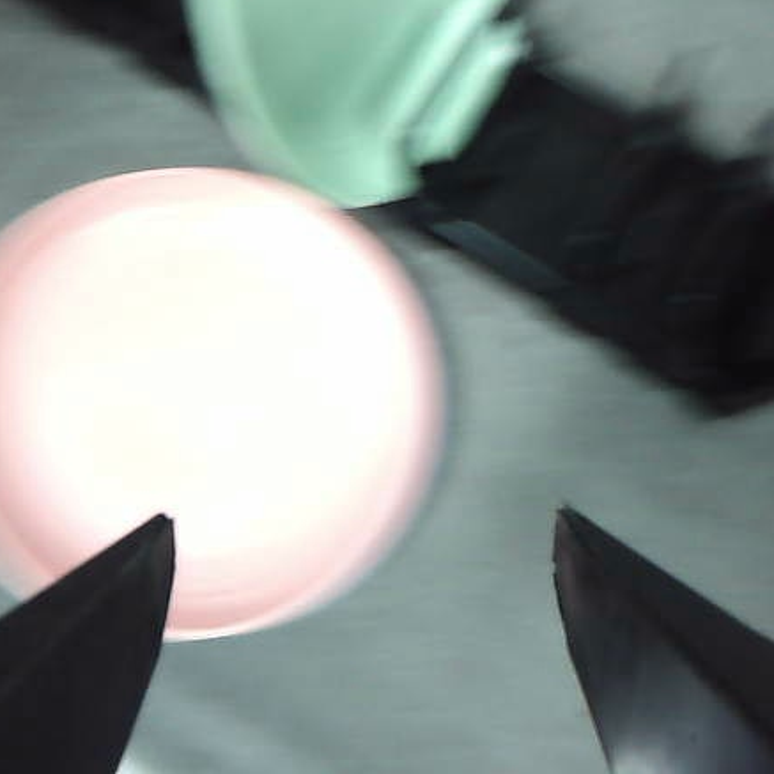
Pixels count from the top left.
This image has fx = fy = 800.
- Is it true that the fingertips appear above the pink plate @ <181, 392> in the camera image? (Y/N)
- N
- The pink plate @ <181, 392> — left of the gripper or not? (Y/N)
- Y
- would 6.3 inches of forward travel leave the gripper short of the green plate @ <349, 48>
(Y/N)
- Y
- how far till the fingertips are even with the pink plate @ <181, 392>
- 9.1 inches
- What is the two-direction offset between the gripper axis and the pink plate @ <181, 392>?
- left by 3.3 inches, down by 3.2 inches
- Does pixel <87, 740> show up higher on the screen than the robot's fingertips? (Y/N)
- N
